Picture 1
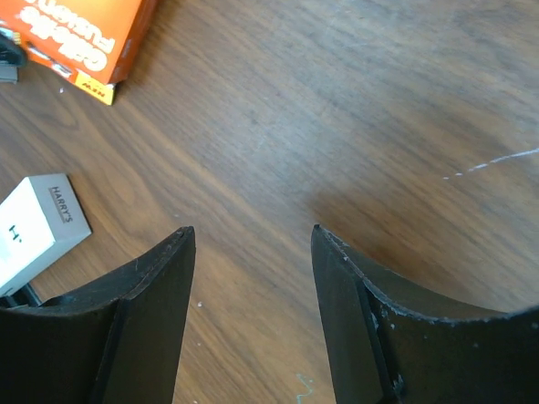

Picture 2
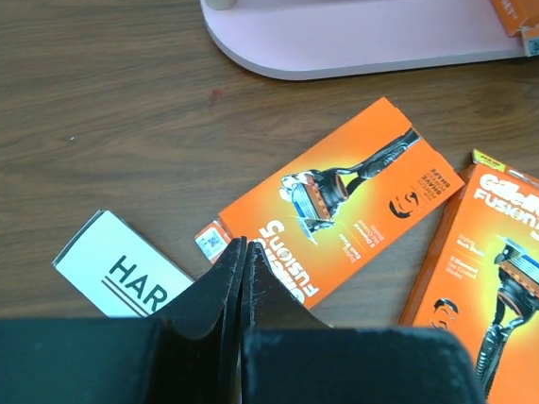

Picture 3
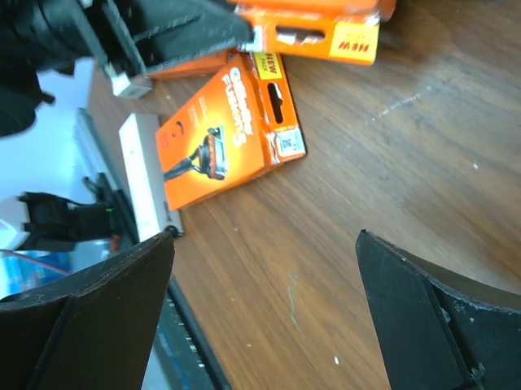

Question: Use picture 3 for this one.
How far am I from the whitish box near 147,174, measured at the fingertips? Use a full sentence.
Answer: From the end effector fingertips to the whitish box near 147,174 it is 29.3 centimeters.

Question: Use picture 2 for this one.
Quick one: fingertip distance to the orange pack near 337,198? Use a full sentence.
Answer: Measured from the fingertips, the orange pack near 337,198 is 15.7 centimeters away.

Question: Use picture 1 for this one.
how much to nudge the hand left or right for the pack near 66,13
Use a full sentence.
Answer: To be in line with the pack near 66,13, the fingertips should slide 11.5 centimeters to the left.

